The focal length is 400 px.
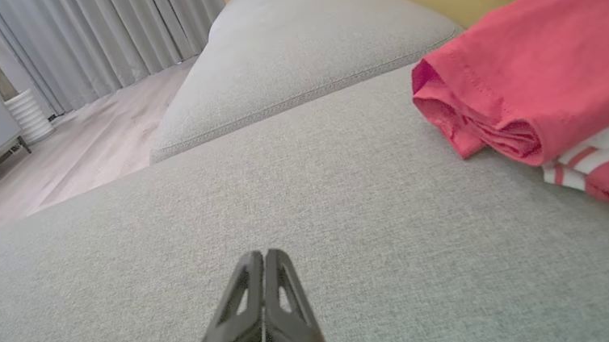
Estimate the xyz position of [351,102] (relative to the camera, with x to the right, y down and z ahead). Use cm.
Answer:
(4.3, -6.3, 39.4)

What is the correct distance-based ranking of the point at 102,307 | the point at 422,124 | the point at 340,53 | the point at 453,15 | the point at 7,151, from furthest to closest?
the point at 7,151 > the point at 453,15 > the point at 340,53 > the point at 422,124 > the point at 102,307

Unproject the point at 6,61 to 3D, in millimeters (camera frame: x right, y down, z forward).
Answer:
(-2550, -954, 3278)

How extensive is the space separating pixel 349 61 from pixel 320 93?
0.204ft

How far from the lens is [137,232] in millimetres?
300

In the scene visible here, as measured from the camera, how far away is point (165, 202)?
1.077 ft

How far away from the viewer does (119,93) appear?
3.464 metres

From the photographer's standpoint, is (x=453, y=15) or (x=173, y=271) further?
(x=453, y=15)

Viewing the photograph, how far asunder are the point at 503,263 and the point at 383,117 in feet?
0.577

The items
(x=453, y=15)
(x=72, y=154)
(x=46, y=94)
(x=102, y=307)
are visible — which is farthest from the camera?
(x=46, y=94)

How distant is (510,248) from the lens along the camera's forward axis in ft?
0.614

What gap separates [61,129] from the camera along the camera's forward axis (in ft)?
10.050

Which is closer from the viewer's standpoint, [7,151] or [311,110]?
[311,110]

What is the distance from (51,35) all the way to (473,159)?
4.149 metres

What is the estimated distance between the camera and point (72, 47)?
11.570 ft

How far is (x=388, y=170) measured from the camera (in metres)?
0.265

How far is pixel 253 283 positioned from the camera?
0.088 metres

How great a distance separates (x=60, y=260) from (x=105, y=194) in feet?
0.391

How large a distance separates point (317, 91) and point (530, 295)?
1.614 feet

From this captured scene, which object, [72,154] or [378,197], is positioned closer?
[378,197]

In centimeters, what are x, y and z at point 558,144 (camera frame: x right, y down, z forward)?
(10.9, -1.1, 18.6)

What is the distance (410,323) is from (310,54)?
1.874 ft

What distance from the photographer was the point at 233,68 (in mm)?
774
